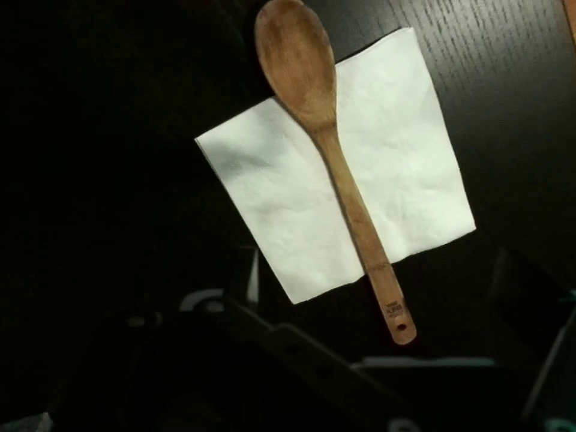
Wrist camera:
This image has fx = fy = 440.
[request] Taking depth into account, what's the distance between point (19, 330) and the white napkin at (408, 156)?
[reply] 34 cm.
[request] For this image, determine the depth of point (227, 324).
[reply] 11 cm.
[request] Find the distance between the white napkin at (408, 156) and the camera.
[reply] 34 cm.
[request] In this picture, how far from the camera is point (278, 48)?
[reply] 29 cm.
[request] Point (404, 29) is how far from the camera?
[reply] 30 cm.
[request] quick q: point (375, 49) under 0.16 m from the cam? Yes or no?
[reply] No.
